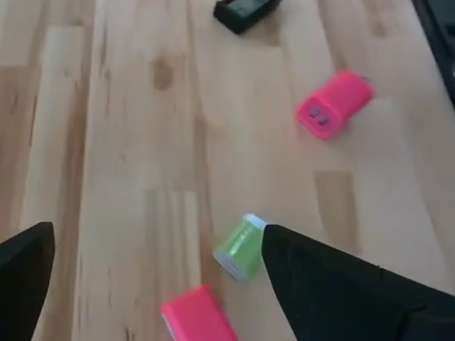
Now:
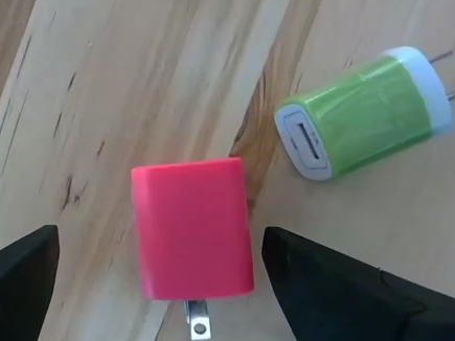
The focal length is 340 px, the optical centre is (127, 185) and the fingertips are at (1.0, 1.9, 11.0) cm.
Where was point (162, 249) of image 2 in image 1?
[191, 339]
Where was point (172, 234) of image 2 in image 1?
[192, 330]
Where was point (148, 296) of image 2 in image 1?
out of view
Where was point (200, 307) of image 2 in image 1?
out of view
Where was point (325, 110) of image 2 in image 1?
[233, 249]
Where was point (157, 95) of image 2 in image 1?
[155, 266]
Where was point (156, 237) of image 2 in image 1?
[186, 335]
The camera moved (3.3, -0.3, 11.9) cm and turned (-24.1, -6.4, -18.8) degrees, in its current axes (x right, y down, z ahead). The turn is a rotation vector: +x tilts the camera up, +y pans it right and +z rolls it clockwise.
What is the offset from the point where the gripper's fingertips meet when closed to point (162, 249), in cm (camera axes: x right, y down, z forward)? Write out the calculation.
In image 1: (191, 339)
Lens distortion: too large to triangulate
Depth by eye ≈ 9.4 cm
Right of the camera = (x − centre x) × depth ÷ focal length = (162 − 127) × 9.4 ÷ 340 = 1.0 cm
Down from the camera = (y − centre y) × depth ÷ focal length = (249 − 185) × 9.4 ÷ 340 = 1.8 cm
From the fingertips = (right, down, depth) − fingertips = (1.0, 1.8, 9.4) − (1.0, 1.9, 11.0) = (0.0, -0.1, -1.6) cm
Between the fingers? yes
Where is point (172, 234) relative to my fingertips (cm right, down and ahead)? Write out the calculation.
In image 1: (192, 330)
Lens distortion: small, but the shift is too small to rely on once the turn is undone
Depth by eye ≈ 9.3 cm
Right of the camera = (x − centre x) × depth ÷ focal length = (172 − 127) × 9.3 ÷ 340 = 1.2 cm
Down from the camera = (y − centre y) × depth ÷ focal length = (234 − 185) × 9.3 ÷ 340 = 1.3 cm
From the fingertips = (right, down, depth) − fingertips = (1.2, 1.3, 9.3) − (1.0, 1.9, 11.0) = (0.2, -0.6, -1.7) cm
Between the fingers? maybe
